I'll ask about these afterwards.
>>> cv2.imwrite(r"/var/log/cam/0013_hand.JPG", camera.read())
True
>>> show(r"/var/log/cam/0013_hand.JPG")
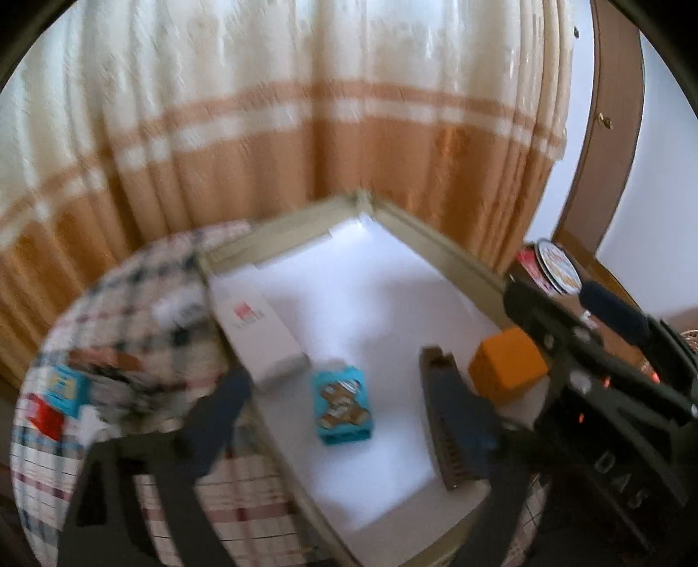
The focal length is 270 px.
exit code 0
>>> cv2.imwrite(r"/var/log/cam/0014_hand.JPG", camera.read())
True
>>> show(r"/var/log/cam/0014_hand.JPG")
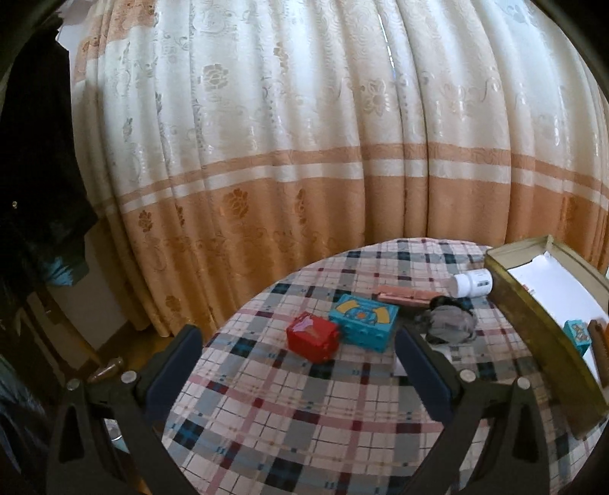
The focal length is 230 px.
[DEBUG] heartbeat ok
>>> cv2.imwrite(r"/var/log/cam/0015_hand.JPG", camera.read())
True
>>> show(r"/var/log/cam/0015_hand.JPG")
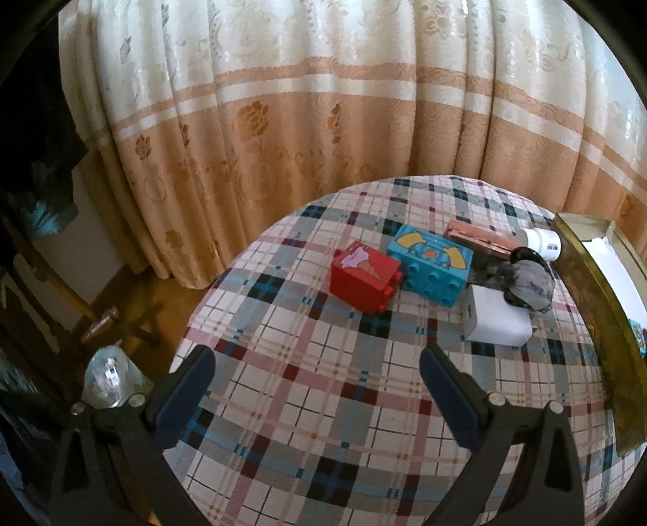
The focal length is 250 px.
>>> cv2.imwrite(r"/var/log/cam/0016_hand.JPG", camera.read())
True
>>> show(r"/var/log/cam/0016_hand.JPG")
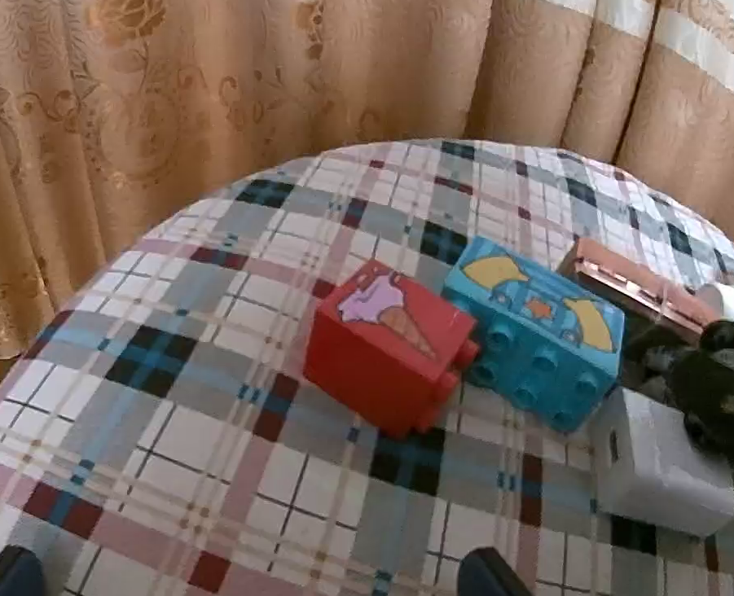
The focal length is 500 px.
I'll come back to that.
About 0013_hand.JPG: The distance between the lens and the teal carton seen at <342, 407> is 0.14 m.
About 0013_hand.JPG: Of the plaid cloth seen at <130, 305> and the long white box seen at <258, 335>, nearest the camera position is the long white box.
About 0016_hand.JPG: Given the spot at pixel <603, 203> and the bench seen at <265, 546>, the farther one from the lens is the spot at pixel <603, 203>.
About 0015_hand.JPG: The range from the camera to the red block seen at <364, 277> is 0.15 m.
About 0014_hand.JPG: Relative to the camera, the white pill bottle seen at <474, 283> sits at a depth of 0.22 m.
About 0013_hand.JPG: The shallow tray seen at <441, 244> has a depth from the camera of 0.22 m.
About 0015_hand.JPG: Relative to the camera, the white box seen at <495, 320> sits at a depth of 0.13 m.
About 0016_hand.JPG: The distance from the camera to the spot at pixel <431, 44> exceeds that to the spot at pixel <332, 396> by 0.23 m.
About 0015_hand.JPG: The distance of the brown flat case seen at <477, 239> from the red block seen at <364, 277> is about 0.10 m.
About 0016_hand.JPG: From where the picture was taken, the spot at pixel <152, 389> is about 0.13 m away.
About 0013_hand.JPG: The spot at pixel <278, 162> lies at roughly 0.32 m from the camera.
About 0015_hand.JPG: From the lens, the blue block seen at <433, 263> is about 0.16 m away.
